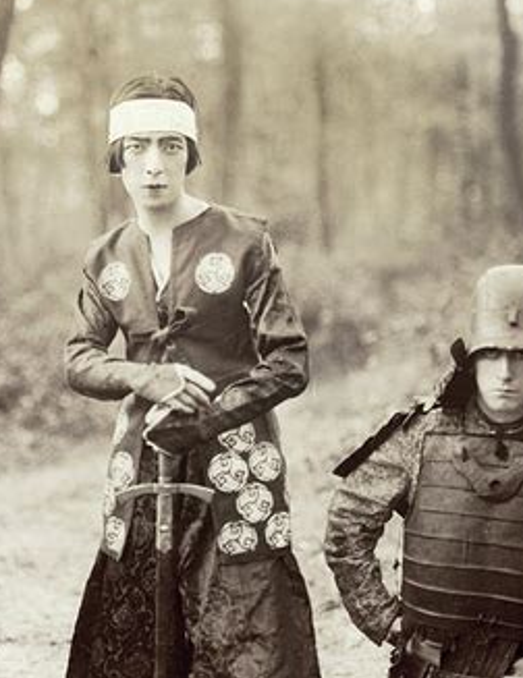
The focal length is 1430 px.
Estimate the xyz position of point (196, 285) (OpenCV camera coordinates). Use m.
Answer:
(-0.18, -0.15, 4.00)

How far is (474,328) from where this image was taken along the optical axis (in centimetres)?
393

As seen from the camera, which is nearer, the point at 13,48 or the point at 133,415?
the point at 133,415

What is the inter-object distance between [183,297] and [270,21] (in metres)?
30.2

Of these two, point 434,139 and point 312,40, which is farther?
point 434,139

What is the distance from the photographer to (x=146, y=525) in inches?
159

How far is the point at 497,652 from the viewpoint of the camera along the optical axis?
12.7 ft

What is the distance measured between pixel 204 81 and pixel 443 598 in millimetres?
28326

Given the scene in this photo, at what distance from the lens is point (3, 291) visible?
18.4 metres

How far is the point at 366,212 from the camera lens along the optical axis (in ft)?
148

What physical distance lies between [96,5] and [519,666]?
27470 millimetres

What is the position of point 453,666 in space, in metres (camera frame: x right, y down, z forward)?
(0.52, 0.89, 3.90)

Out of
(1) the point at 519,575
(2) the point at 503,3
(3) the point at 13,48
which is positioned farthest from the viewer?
(3) the point at 13,48

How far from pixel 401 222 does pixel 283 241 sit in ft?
51.1

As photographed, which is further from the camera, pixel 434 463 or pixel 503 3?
pixel 503 3

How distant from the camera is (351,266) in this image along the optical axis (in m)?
24.1

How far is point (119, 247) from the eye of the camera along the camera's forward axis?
4.16 meters

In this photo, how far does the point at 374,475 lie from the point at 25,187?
158 ft

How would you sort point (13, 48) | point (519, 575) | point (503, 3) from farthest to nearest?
point (13, 48), point (503, 3), point (519, 575)

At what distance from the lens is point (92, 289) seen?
4184 mm

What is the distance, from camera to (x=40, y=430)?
12.4m

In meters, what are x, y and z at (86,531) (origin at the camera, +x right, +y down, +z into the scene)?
(-1.15, 1.27, 9.36)

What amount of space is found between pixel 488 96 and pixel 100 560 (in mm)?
36463
